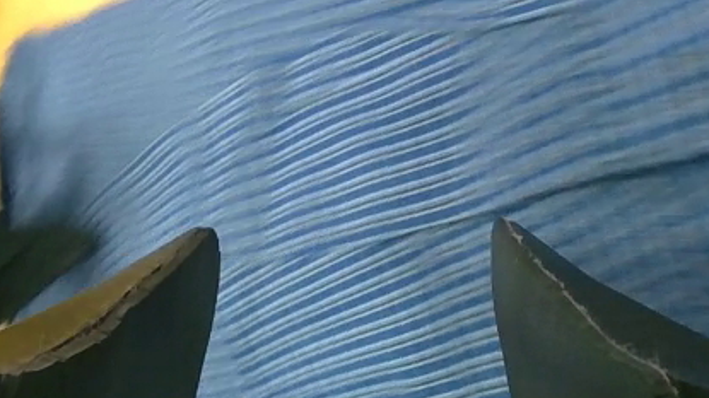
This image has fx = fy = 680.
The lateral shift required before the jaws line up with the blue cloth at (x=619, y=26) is 7.0 centimetres right.
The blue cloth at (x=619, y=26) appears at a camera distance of 18.0 centimetres.
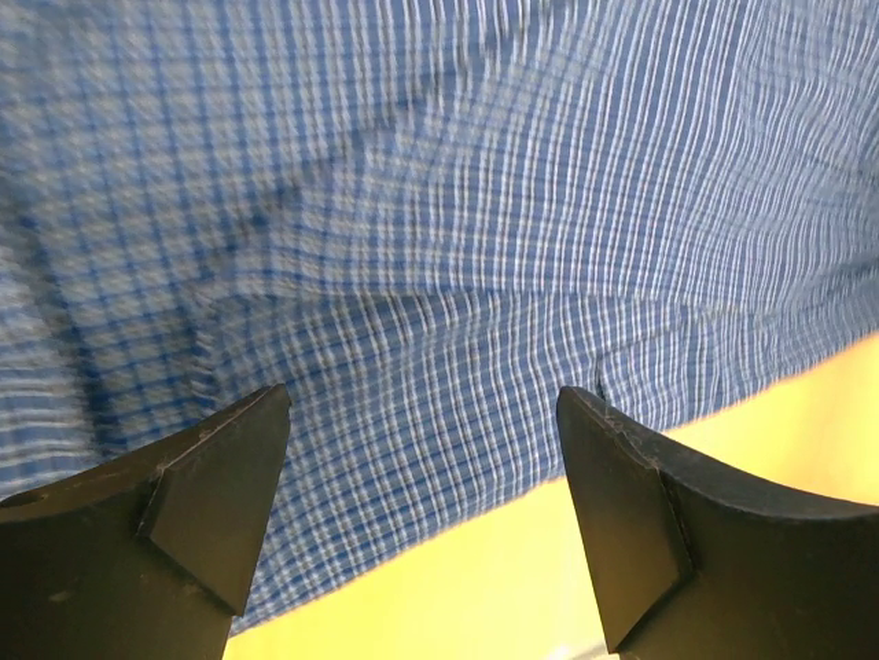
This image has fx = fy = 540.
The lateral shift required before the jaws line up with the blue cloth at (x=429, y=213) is 0.1 centimetres right.
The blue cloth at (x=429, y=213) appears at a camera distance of 19.0 centimetres.
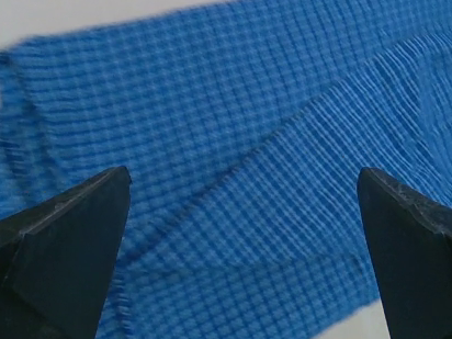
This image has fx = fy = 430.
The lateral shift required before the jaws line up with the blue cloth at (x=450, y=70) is 16.1 centimetres right.
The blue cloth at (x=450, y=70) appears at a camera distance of 34.8 centimetres.
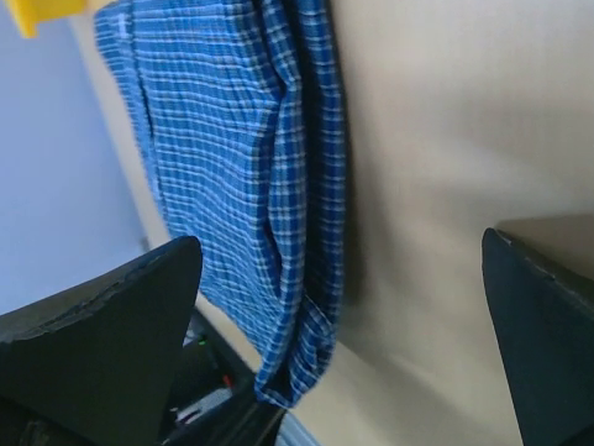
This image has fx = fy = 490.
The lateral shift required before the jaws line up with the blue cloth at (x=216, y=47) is 4.6 centimetres left.
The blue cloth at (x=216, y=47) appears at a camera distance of 17.7 centimetres.
